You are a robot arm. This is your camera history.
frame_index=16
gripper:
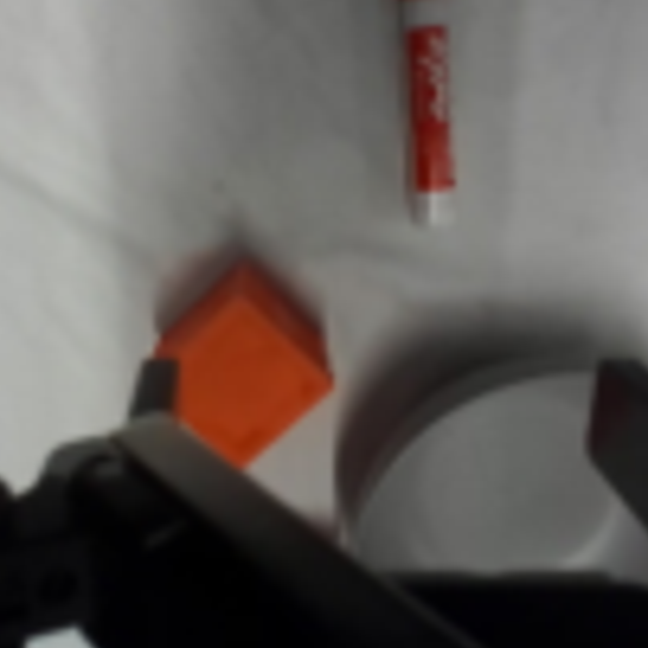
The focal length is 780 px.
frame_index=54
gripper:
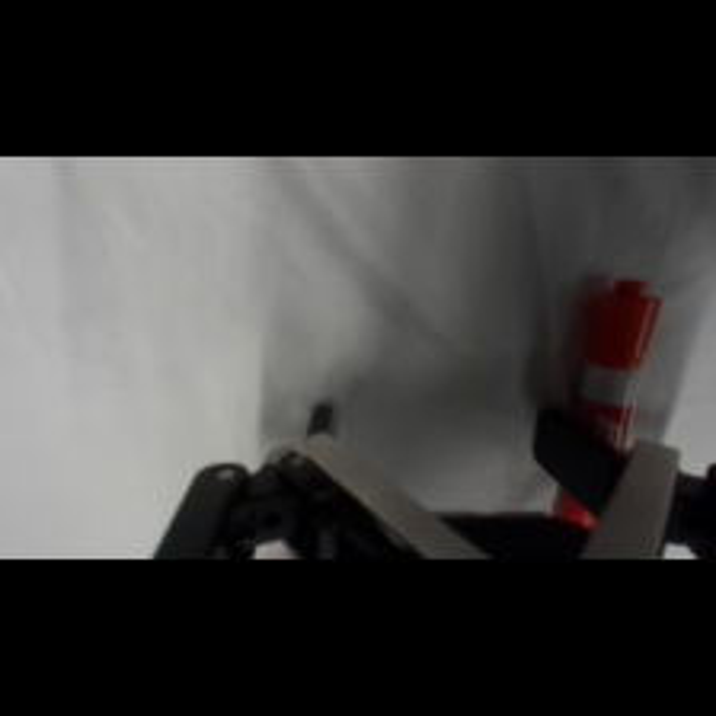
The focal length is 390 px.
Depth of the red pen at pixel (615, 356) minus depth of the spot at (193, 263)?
about -2.0 cm
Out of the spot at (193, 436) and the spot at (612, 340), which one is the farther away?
the spot at (193, 436)
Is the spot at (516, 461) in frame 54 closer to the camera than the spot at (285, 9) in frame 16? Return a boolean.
true
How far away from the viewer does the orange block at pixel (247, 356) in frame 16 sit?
about 31.3 cm
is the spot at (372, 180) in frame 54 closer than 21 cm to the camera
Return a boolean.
true
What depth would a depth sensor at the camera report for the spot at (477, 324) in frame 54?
about 14.1 cm
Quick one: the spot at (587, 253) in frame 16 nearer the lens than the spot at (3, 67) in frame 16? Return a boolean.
false
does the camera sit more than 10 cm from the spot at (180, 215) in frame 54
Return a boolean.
true
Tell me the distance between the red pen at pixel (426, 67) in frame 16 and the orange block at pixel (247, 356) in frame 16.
about 13.8 cm
